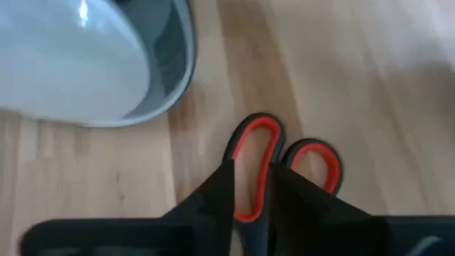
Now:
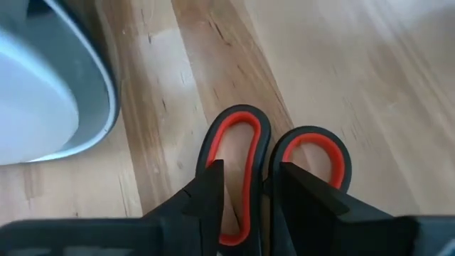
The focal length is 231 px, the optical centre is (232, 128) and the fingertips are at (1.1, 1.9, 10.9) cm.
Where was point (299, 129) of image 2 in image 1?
[308, 139]
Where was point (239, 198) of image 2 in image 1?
[253, 186]
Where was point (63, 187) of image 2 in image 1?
[109, 152]
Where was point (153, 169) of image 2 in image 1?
[187, 150]
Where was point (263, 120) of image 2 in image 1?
[280, 129]
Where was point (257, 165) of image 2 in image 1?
[272, 162]
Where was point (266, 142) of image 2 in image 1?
[281, 146]
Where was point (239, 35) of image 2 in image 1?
[271, 52]
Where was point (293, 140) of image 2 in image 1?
[302, 148]
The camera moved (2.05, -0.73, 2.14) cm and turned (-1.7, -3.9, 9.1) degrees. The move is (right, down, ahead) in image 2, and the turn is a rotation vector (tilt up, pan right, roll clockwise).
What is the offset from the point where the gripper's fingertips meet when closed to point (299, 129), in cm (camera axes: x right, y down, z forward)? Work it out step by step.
In image 1: (308, 139)
Lens distortion: small
Without the rotation = (308, 139) rotated by (1.7, 3.9, -9.1) degrees = (326, 119)
Shift in x = 326 - 299 = 27 px
Pixels from centre = 326 - 232 = 94 px
Depth = (focal length · move right - pixels from centre · move ahead) / shift = (231 · 2.05 - 94 · 2.14) / 27 = (473.55 - 201.16) / 27 = 272.39 / 27 = 10.1 cm
Right of the camera = (x - centre x) · depth / focal length = (299 - 232) · 10.1 / 231 = 2.9 cm
Down from the camera = (y - centre y) · depth / focal length = (129 - 128) · 10.1 / 231 = 0.0 cm
From the fingertips = (right, down, depth) - fingertips = (2.9, 0.0, 10.1) - (1.1, 1.9, 10.9) = (1.8, -1.9, -0.8) cm
Between the fingers? no
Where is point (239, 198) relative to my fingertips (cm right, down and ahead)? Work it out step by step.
In image 1: (253, 186)
Lens distortion: small
Without the rotation = (253, 186) rotated by (1.7, 3.9, -9.1) degrees = (277, 174)
Shift in x = 277 - 239 = 38 px
Pixels from centre = 277 - 232 = 45 px
Depth = (focal length · move right - pixels from centre · move ahead) / shift = (231 · 2.05 - 45 · 2.14) / 38 = (473.55 - 96.3) / 38 = 377.25 / 38 = 9.9 cm
Right of the camera = (x - centre x) · depth / focal length = (239 - 232) · 9.9 / 231 = 0.3 cm
Down from the camera = (y - centre y) · depth / focal length = (198 - 128) · 9.9 / 231 = 3.0 cm
From the fingertips = (right, down, depth) - fingertips = (0.3, 3.0, 9.9) - (1.1, 1.9, 10.9) = (-0.8, 1.1, -1.0) cm
Between the fingers? yes
